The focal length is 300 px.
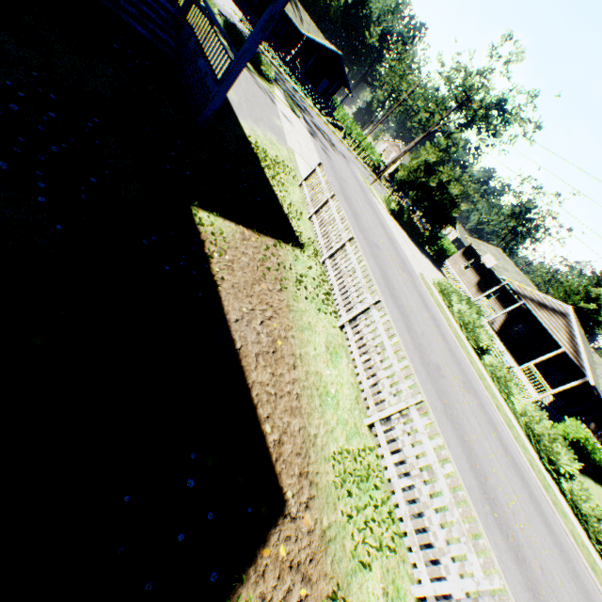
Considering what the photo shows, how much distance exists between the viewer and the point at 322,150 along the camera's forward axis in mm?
23234

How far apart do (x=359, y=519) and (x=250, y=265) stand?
488 centimetres

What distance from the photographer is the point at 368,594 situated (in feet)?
12.9

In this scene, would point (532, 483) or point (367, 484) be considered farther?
point (532, 483)

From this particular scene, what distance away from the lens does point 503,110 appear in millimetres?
37500

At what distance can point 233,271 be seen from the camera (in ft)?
19.2

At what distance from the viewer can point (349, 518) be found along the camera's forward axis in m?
4.35

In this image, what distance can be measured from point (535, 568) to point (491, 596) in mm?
6481

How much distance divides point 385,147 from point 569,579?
7198 cm

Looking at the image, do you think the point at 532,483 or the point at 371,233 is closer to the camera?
the point at 532,483

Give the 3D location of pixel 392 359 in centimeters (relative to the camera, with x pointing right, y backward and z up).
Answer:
(192, -629, -123)

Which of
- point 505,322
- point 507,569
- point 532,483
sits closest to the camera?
point 507,569

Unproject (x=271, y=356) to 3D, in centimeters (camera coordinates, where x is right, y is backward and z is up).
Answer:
(-51, -522, -97)

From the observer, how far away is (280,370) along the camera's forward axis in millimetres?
5203

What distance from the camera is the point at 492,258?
33.6 meters

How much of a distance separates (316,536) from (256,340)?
2849 millimetres

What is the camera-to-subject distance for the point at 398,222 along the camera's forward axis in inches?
1331

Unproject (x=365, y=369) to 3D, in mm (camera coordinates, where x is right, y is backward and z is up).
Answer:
(1447, -6758, -1531)

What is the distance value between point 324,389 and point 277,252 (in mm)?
3591

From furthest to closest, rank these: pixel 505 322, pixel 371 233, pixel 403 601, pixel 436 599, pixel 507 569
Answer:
pixel 505 322 → pixel 371 233 → pixel 507 569 → pixel 436 599 → pixel 403 601

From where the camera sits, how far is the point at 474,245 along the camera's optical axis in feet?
119

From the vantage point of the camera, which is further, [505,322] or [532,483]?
[505,322]

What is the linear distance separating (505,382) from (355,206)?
14.3 metres
